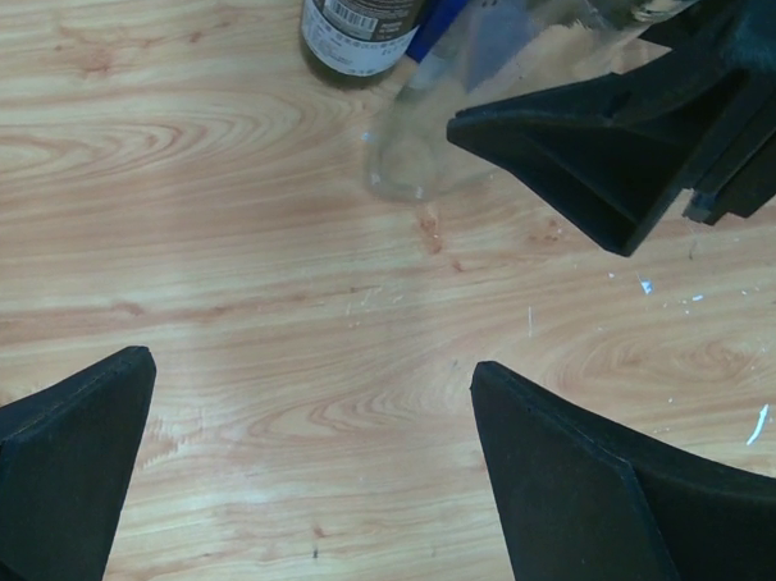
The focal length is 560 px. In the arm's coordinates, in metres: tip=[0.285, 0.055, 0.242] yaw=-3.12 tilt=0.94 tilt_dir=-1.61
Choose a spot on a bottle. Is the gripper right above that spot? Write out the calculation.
Bottle: at (357, 21)
Going straight down, the gripper lands at: (289, 344)
Error right in the picture ≈ 0.030 m
Error up in the picture ≈ 0.171 m
Picture right, in the arm's axes = (cos(yaw), sin(yaw)) = (cos(-3.12), sin(-3.12)) = (-1.000, -0.022)
Picture up, in the arm's axes = (-sin(yaw), cos(yaw)) = (0.022, -1.000)
Move = error right · picture right + error up · picture up = 0.030 · (-1.000, -0.022) + 0.171 · (0.022, -1.000) = (-0.026, -0.172) m
Target = tip + move = (0.285, 0.055) + (-0.026, -0.172) = (0.259, -0.117) m
Length of the move = √((-0.026)² + (-0.172)²) = 0.174 m
Lined up (within 0.02 m)? 0.174 ≥ 0.02, so no
